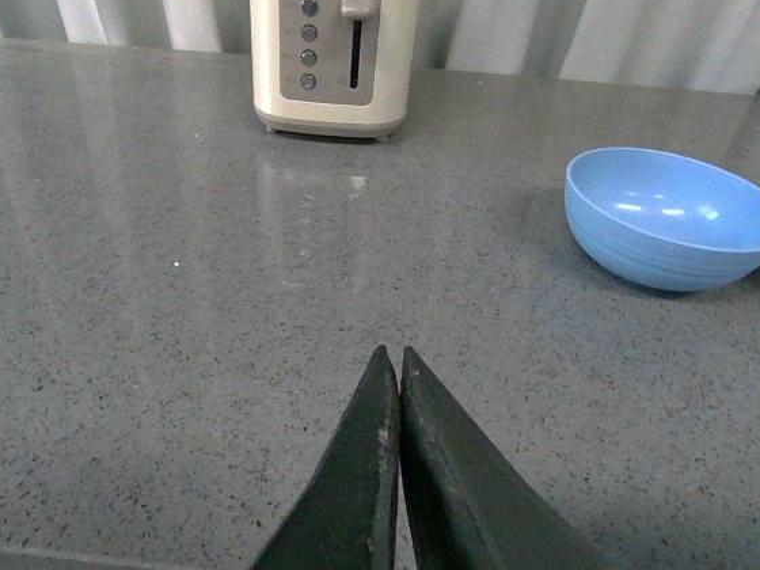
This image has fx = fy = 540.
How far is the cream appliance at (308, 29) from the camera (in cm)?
46.7
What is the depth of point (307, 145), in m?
0.53
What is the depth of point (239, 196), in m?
0.44
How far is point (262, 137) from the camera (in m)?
0.54
